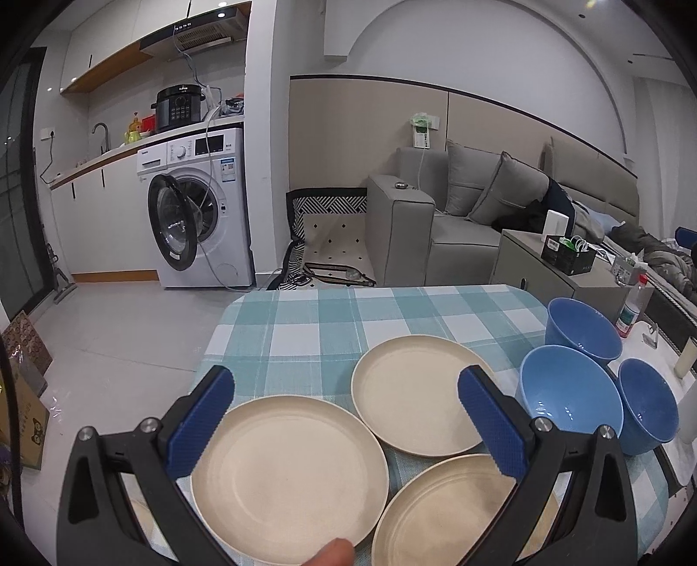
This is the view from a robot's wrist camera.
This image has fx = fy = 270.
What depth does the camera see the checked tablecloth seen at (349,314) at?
0.480 m

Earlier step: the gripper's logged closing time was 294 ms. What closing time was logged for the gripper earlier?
The logged closing time was 294 ms.

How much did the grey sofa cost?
The photo can't tell me that.

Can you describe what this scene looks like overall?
The view looks over a table set with beige plates and blue bowls, with two gripper jaws with blue pads reaching in from the bottom. Behind it are a grey sofa with cushions and a kitchen area with a white front-loading appliance whose door is open.

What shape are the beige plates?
The beige plates are round.

